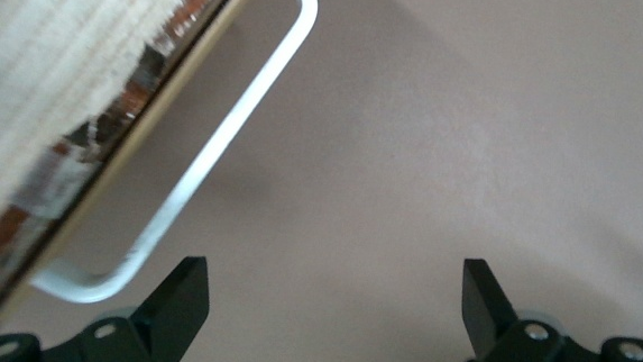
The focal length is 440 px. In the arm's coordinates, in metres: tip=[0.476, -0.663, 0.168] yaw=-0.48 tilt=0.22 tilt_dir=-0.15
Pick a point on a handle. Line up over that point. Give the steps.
Handle: at (61, 280)
Spot straight below the gripper: (303, 194)
Error right in the picture ≈ -0.106 m
Error up in the picture ≈ -0.001 m
Picture right, in the arm's axes = (cos(yaw), sin(yaw)) = (cos(-0.48), sin(-0.48)) = (0.887, -0.462)
Picture up, in the arm's axes = (-sin(yaw), cos(yaw)) = (0.462, 0.887)
Move = error right * picture right + error up * picture up = -0.106 * (0.887, -0.462) + (-0.001) * (0.462, 0.887) = (-0.094, 0.048) m
Target = tip + move = (0.476, -0.663) + (-0.094, 0.048) = (0.382, -0.615) m
Length of the move = sqrt((-0.094)^2 + 0.048^2) = 0.106 m
Lined up already (within 0.02 m)? 0.106 >= 0.02, so no
